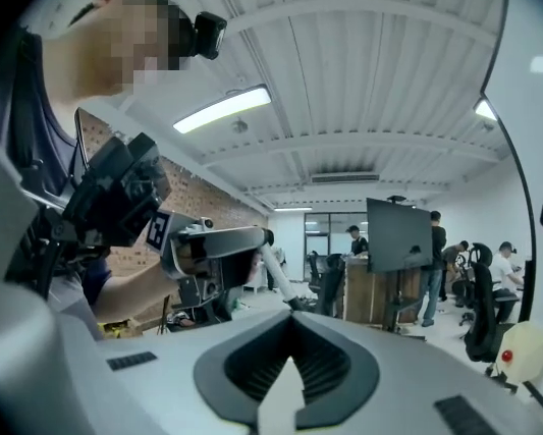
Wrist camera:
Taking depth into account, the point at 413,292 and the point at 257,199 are 14.3 feet apart.
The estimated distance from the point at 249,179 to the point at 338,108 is 8.8 feet.
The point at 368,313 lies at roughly 5.2 feet from the camera.
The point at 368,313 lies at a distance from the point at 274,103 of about 9.9 feet.
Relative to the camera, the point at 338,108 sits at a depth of 5.4 feet.
